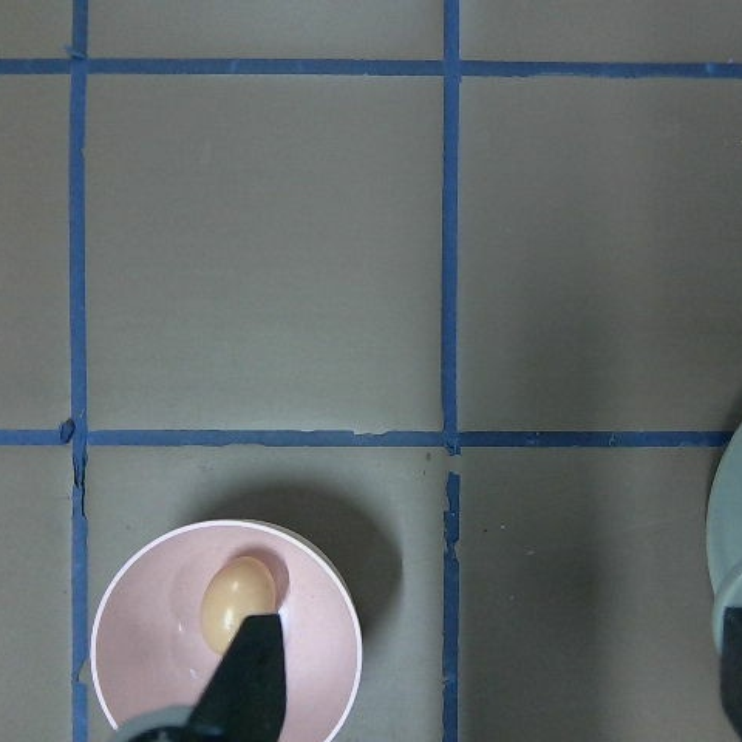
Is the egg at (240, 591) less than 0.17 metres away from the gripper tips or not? No.
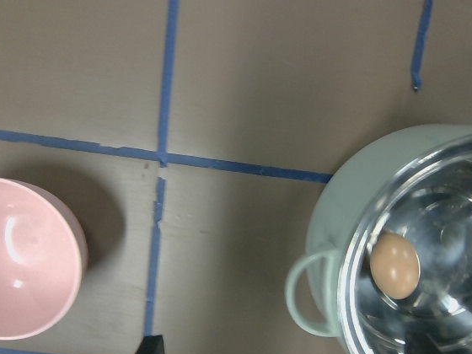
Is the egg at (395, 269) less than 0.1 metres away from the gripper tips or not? No.
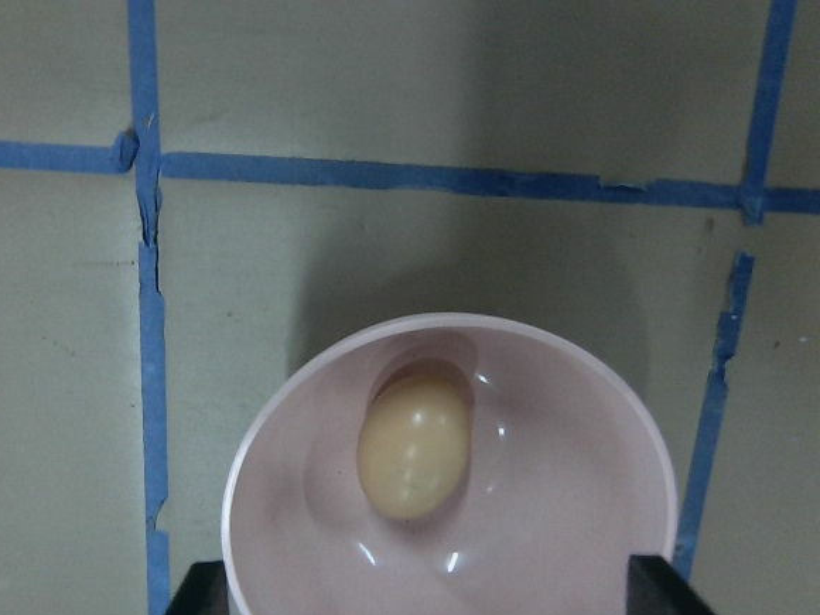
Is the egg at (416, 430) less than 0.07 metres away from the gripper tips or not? No.
